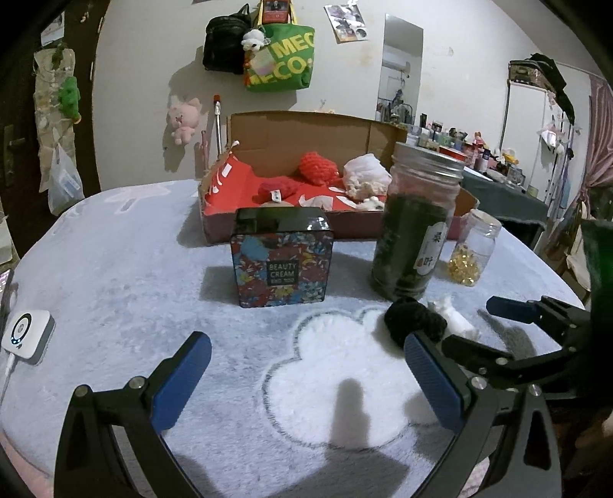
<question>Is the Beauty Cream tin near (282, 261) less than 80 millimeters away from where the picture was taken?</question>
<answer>No</answer>
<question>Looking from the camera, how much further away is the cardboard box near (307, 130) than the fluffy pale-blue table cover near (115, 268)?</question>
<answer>Something like 217 millimeters.</answer>
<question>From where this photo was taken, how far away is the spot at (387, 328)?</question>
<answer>Around 168 millimeters.</answer>
